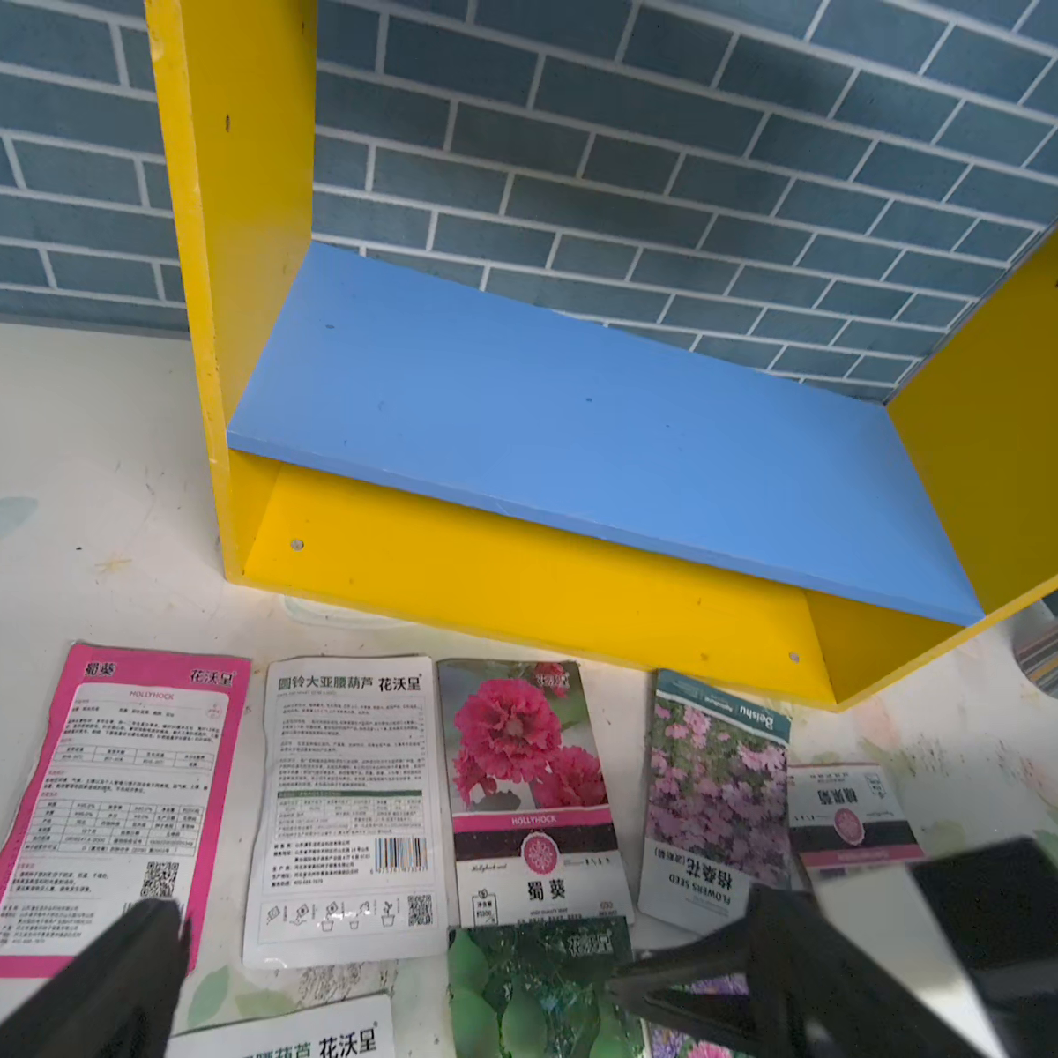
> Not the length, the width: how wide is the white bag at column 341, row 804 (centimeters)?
About 11.4 centimeters.
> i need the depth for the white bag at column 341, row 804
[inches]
About 14.5 inches.
